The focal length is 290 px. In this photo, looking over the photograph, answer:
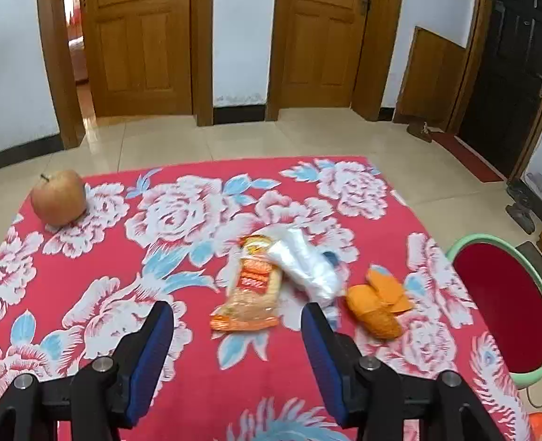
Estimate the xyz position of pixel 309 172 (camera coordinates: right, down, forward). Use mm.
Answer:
(57, -69, 412)

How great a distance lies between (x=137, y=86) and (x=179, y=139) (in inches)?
23.13

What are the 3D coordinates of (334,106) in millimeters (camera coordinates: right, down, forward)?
(547, -953, 2267)

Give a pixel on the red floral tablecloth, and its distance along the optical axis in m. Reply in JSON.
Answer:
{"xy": [196, 392], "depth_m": 0.178}

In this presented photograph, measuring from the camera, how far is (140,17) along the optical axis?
135.4 cm

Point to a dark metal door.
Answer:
(512,63)

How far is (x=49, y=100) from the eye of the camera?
1.207 m

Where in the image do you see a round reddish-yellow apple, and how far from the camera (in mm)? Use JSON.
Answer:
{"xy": [58, 203], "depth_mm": 256}

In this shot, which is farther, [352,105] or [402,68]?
[352,105]

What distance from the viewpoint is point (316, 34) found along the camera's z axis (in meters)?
1.775

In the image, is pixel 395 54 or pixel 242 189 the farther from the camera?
pixel 395 54

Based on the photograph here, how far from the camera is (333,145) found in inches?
67.57

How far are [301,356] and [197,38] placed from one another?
1681mm

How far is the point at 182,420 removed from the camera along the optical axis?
0.524 ft

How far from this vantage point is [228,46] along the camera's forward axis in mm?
1449

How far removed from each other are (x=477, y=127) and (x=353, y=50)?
1.396 metres

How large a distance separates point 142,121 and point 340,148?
1.322 m

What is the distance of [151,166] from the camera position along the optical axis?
1.366 metres

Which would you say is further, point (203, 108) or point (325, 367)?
point (203, 108)

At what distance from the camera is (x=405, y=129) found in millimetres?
2174
